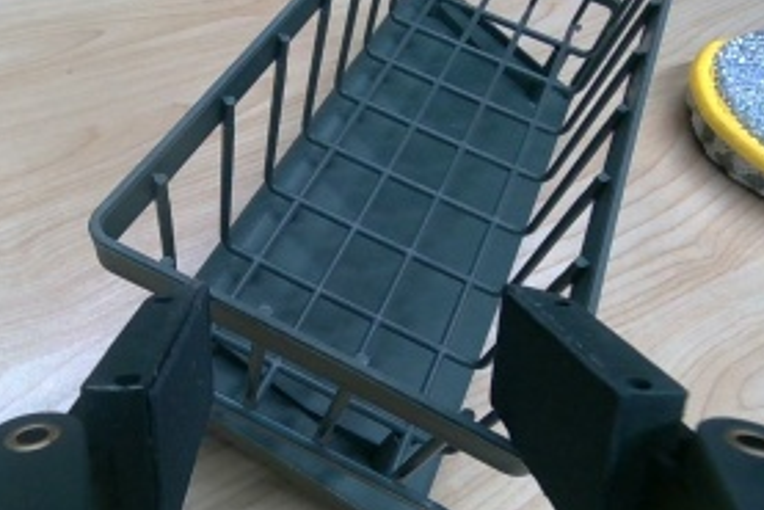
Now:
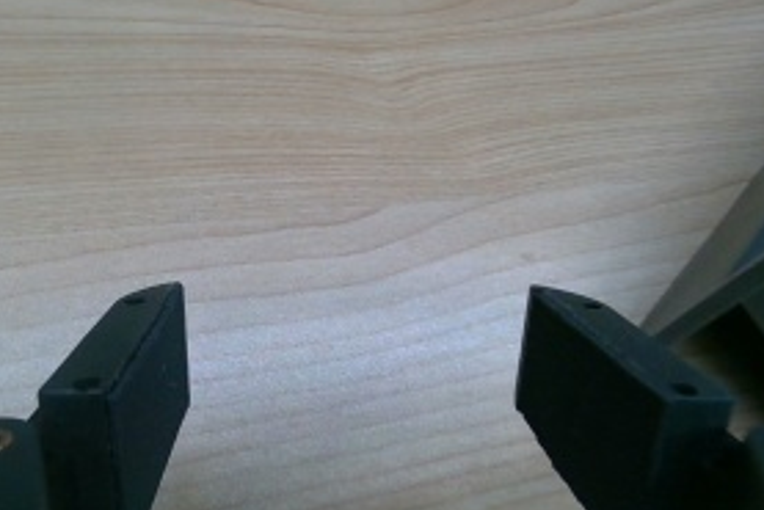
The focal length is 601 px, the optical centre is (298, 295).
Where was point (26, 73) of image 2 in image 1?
out of view
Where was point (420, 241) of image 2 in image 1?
[37, 395]
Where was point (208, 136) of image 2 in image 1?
out of view
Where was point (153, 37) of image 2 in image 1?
out of view
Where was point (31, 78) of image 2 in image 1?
out of view
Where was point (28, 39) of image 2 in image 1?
out of view
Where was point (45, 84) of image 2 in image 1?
out of view
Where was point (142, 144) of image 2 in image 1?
out of view
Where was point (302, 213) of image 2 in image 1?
out of view
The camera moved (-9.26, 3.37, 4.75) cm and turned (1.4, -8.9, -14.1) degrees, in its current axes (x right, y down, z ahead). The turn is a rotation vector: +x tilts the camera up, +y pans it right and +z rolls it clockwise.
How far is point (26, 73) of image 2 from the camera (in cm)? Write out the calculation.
Same point in image 1: out of view, so can't triangulate
Depth ≈ 17.1 cm
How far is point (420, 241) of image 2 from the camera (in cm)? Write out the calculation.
Same point in image 1: (37, 395)
Lens distortion: small
With the camera's turn undone = (37, 395) rotated by (-1.4, 8.9, 14.1) degrees = (123, 352)
Shift in x = 123 - 420 = -297 px
Pixels from centre = 123 - 298 = -175 px
Depth = (focal length * move right - pixels from centre * move ahead) / shift = (601 * (-9.26) - (-175) * 4.75) / (-297) = (-5565.26 - (-831.25)) / (-297) = -4734.01 / (-297) = 15.9 cm
